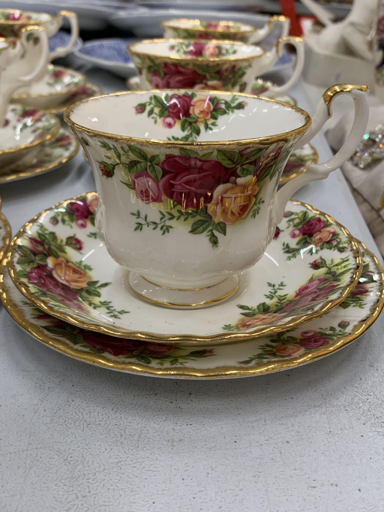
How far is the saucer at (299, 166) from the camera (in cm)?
38.2
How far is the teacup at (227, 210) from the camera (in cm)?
25.0
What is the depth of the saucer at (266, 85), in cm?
48.4
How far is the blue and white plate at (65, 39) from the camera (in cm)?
59.3
